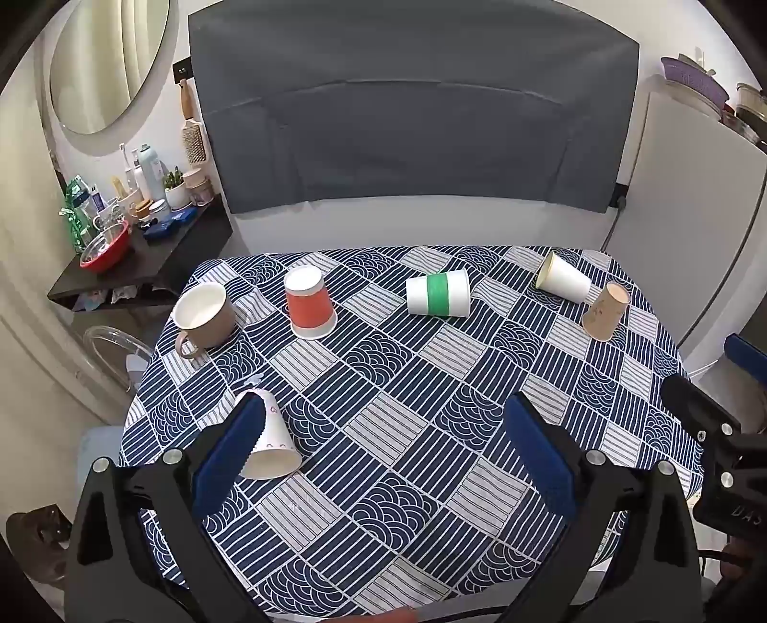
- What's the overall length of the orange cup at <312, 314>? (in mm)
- It's about 106 millimetres long.
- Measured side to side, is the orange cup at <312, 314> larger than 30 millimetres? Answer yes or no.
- yes
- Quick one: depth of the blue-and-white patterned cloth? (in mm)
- I'd say 272 millimetres.
